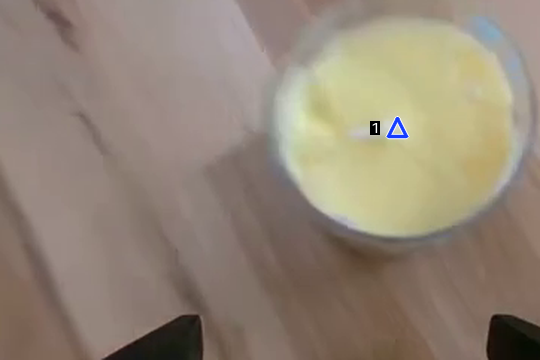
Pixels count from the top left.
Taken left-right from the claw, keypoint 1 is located 0.8 centimetres right.
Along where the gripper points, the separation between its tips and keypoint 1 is 0.7 centimetres.
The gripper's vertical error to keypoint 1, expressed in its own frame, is 4.4 centimetres up.
